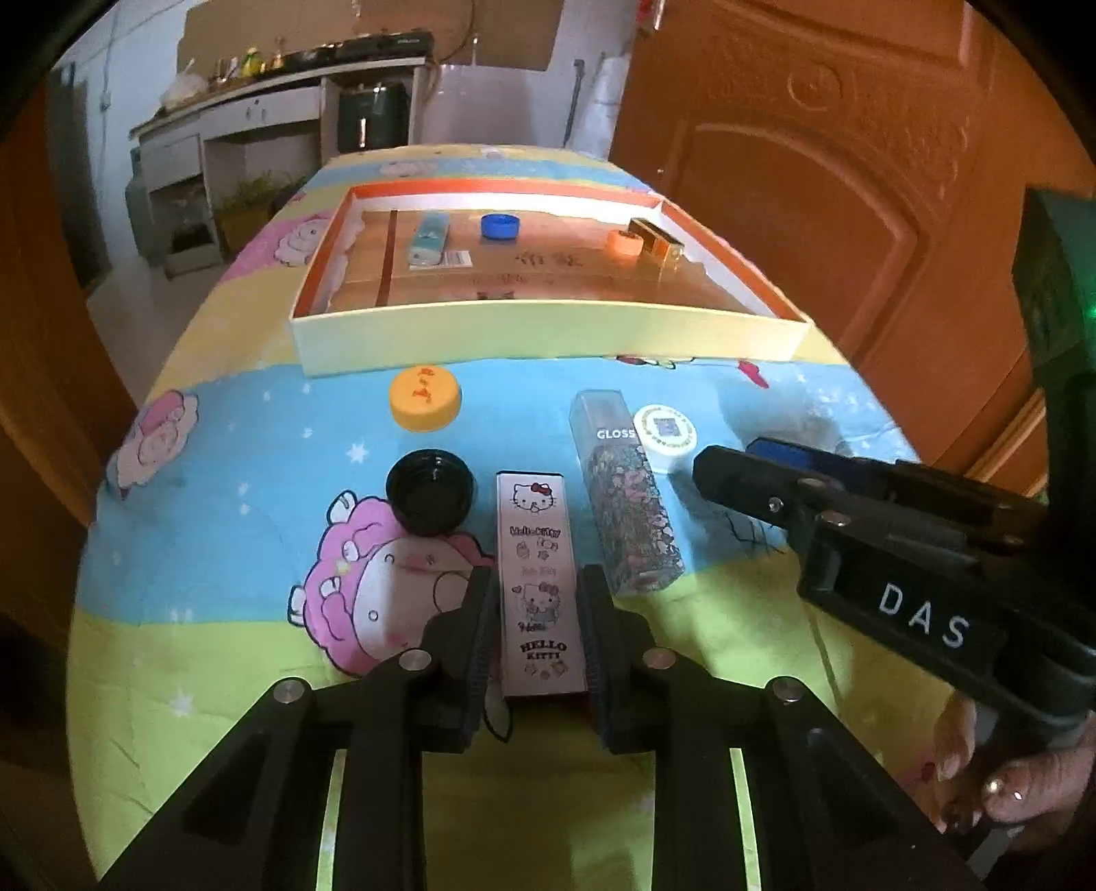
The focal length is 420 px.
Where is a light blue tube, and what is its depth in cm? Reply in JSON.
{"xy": [429, 238], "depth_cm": 25.1}
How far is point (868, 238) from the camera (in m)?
0.38
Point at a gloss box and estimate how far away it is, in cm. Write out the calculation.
Position in the image: (627, 491)
Edges: (589, 499), (655, 480)
Apparent span = √((655 - 589)² + (499 - 480)²) = 69 px
True span ≈ 2.5 cm
Distance = focal length × true span / apparent span = 420 × 2.5 / 69 = 15.2 cm
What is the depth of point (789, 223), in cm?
48.1
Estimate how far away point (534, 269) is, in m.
0.26
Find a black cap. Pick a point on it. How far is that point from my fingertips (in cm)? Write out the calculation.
Where the fingertips would meet: at (540, 579), depth ≈ 13.1 cm
Black cap: at (429, 491), depth ≈ 14.2 cm
Forward = object depth - fingertip depth = 14.2 - 13.1 = 1.1 cm
Right of the fingertips ≈ -3.8 cm
Down from the fingertips ≈ -2.7 cm
Distance = √(forward² + right² + down²) = √(1.1² + (-3.8)² + (-2.7)²) = 4.8 cm
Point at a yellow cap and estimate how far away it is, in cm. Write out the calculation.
Position in the image: (424, 397)
Edges: (388, 399), (461, 399)
Apparent span = 461 - 388 = 73 px
True span ≈ 3.0 cm
Distance = focal length × true span / apparent span = 420 × 3.0 / 73 = 17.3 cm
